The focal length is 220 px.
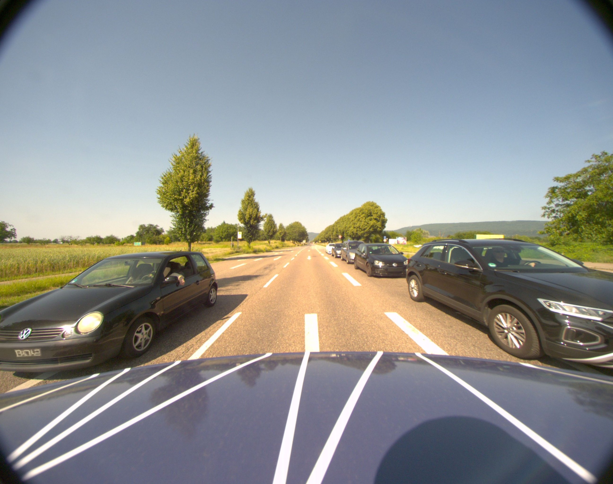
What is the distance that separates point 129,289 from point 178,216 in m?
15.8

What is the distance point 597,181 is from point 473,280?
35422 millimetres

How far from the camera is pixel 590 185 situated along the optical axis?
21.9 m

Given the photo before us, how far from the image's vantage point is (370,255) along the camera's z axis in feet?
32.3

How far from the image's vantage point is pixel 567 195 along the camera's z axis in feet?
75.7

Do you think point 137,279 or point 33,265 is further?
point 33,265

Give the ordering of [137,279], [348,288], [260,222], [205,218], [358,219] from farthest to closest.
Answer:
[358,219], [260,222], [205,218], [348,288], [137,279]

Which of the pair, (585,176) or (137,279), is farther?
(585,176)

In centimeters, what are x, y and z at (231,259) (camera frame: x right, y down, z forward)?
(-839, 163, 2380)

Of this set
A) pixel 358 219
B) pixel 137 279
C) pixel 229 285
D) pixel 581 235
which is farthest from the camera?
pixel 358 219

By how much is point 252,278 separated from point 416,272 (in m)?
7.51

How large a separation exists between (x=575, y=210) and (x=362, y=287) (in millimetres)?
27560

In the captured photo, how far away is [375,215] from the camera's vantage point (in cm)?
7577

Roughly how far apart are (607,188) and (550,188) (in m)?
6.57

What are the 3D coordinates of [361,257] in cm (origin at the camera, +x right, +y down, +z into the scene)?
(249, 60, 998)

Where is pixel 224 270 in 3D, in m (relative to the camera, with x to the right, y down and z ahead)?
(-5.34, 1.65, 13.80)

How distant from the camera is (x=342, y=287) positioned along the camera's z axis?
789cm

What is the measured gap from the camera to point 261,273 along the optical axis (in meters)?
11.9

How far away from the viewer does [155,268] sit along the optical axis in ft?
12.4

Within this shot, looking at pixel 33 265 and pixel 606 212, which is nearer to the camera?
pixel 33 265

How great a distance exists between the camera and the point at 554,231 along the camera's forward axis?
23.2 m

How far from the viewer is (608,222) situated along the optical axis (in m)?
18.4

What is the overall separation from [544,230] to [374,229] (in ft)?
172
